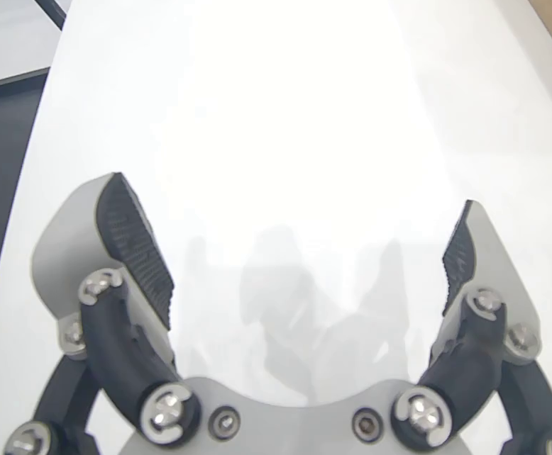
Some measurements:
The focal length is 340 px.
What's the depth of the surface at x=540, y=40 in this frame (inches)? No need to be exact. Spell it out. eight inches
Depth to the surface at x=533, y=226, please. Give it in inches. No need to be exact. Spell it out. seven inches
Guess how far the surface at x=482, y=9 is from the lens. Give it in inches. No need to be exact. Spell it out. nine inches
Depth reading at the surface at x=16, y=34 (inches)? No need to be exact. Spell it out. fifty-two inches
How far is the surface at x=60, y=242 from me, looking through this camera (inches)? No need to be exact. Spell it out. four inches
